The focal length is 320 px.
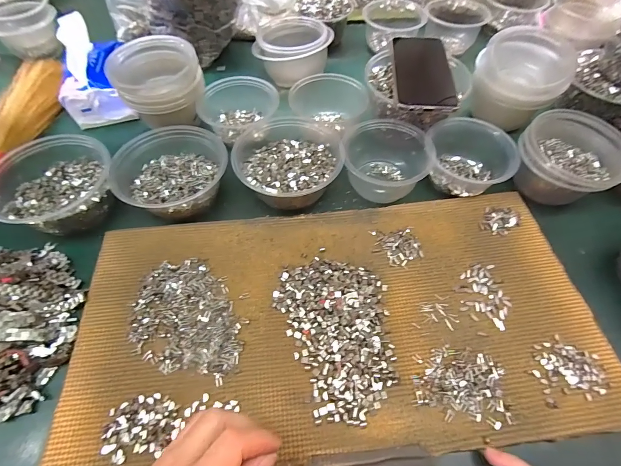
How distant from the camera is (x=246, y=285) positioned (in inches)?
14.15

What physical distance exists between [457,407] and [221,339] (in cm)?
22.8

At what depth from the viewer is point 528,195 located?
426 mm

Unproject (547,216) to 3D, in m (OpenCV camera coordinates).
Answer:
(0.316, -0.022, 0.434)

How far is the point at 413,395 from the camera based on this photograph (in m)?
0.30

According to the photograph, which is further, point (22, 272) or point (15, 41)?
point (15, 41)

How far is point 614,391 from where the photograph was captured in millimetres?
300

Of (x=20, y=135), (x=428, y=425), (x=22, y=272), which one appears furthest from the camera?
(x=20, y=135)

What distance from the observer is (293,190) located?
0.38 meters

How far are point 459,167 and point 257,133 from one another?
29.6 centimetres

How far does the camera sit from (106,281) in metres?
0.36

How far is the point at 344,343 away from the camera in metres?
0.32

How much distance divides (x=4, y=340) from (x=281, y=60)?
0.51 metres

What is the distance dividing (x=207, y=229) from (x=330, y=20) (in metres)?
0.45

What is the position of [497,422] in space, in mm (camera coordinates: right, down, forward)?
(164, 166, 284)

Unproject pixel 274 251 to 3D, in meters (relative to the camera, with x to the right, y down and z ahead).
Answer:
(-0.042, 0.021, 0.384)

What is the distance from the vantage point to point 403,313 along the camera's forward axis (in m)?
0.34

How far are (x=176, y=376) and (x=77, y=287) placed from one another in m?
0.16

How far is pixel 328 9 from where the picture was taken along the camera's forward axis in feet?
1.89

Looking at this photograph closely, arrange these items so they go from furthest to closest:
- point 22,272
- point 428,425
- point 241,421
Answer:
point 22,272 > point 428,425 > point 241,421

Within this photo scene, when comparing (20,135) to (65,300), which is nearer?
(65,300)

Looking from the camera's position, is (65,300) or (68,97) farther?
(68,97)

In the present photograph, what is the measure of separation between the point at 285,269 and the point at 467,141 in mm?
312
